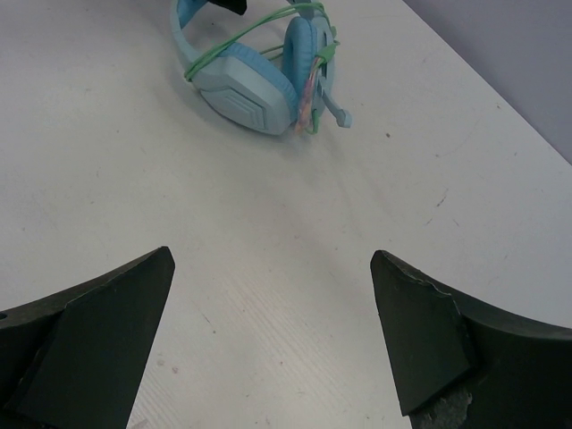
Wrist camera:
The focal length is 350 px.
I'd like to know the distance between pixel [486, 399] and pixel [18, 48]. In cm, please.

about 54.6 cm

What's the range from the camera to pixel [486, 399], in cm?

about 6.7 cm

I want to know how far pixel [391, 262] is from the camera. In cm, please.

about 12.5 cm

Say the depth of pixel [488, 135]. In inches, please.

about 19.8 in

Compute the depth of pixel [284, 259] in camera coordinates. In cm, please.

about 38.0 cm

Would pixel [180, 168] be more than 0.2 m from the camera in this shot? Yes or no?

yes

